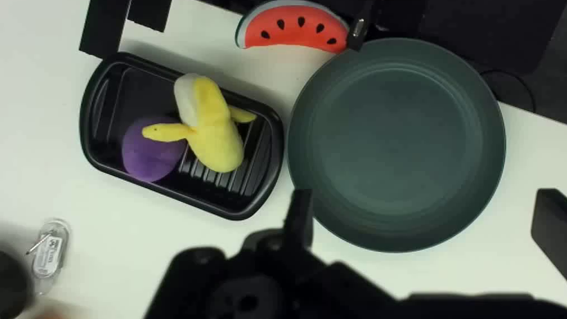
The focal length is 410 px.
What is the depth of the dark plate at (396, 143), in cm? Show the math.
Actual span ~ 25.3 cm
Opposite edges: (339, 54), (455, 235)
Span in pixels = sqrt((455 - 339)**2 + (235 - 54)**2) = 215 px
Distance from the camera = focal length * actual span / span in pixels = 410 * 25.3 / 215 = 48.2 cm
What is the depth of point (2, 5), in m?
0.527
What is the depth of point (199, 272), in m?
0.102
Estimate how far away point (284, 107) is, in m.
0.512
